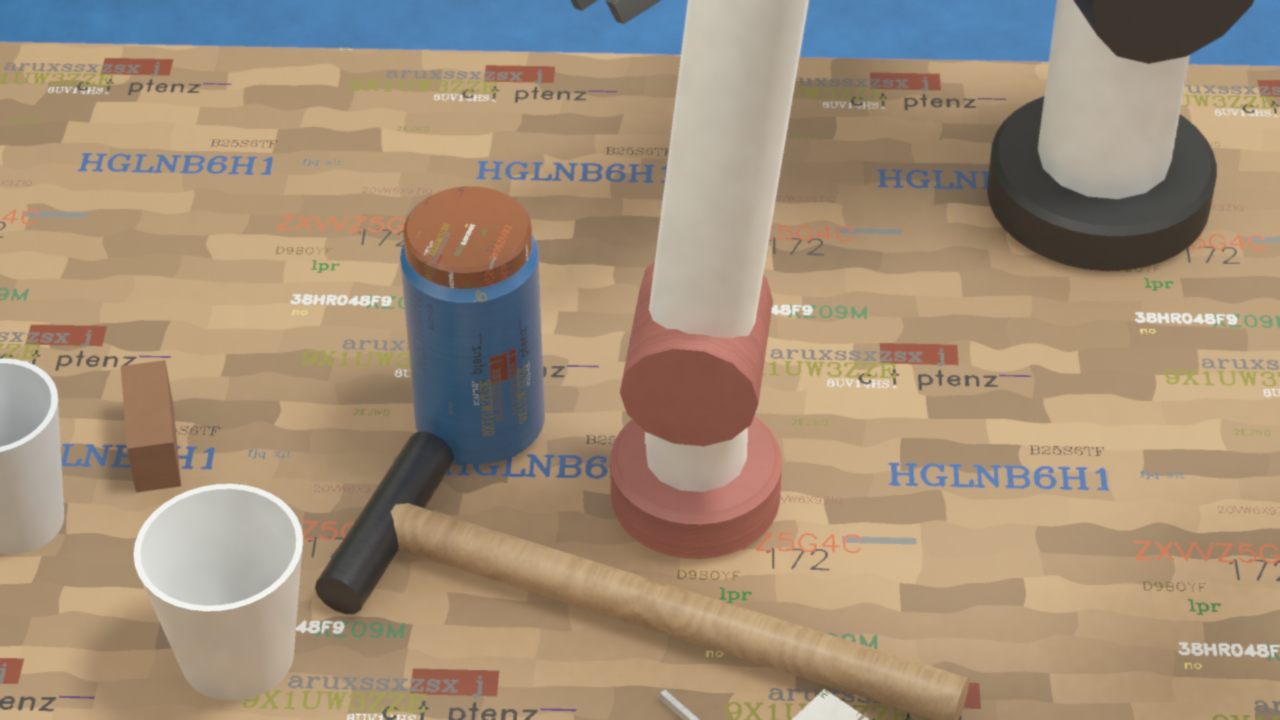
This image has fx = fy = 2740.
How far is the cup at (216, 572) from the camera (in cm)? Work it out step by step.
Physical size: about 10.6 cm
Edges: (207, 695), (223, 484)
Size in pixels = sqrt((223 - 207)^2 + (695 - 484)^2) = 212 px
Distance from the camera = focal length * physical size / size in pixels = 2740 * 10.6 / 212 = 137.0 cm
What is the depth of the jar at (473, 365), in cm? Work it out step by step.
Physical size: about 15.4 cm
Edges: (466, 186), (478, 463)
Size in pixels = sqrt((478 - 466)^2 + (463 - 186)^2) = 277 px
Distance from the camera = focal length * physical size / size in pixels = 2740 * 15.4 / 277 = 152.3 cm
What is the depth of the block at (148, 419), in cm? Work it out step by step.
Physical size: about 7.1 cm
Edges: (143, 363), (156, 489)
Size in pixels = sqrt((156 - 143)^2 + (489 - 363)^2) = 127 px
Distance from the camera = focal length * physical size / size in pixels = 2740 * 7.1 / 127 = 153.2 cm
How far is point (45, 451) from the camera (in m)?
1.39
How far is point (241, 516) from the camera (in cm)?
135.8
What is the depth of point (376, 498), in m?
1.42
